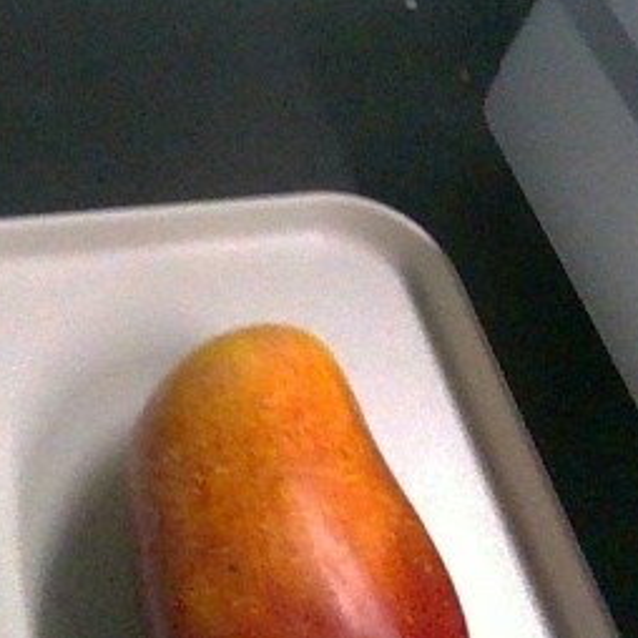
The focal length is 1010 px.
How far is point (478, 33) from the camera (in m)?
0.367
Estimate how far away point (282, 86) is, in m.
0.339
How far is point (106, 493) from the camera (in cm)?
24.1
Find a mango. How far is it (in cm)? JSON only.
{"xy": [305, 594], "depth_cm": 17.5}
